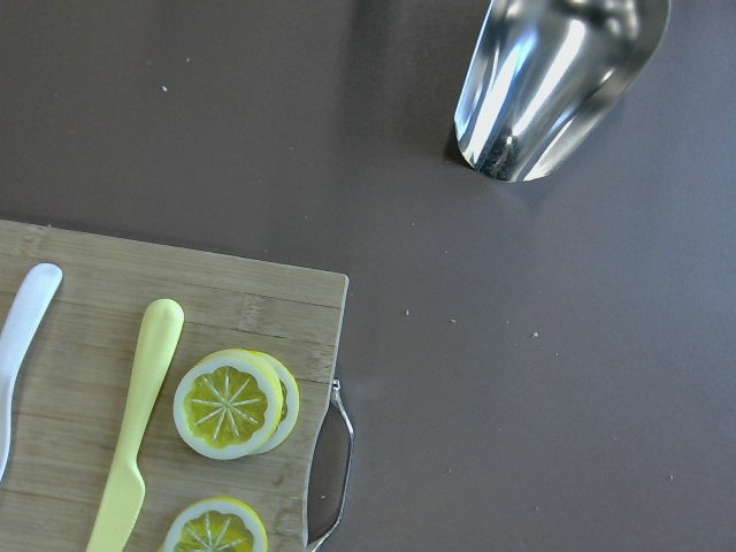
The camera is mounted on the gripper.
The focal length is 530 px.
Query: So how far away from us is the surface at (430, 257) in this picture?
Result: 330 mm
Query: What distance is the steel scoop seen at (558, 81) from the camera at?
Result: 312 mm
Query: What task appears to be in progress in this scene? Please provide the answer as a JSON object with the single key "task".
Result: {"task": "food preparation"}
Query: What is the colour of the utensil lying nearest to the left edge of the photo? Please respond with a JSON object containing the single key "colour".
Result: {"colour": "white"}
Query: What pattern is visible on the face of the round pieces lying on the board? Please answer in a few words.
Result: Pale lines radiating from the centre
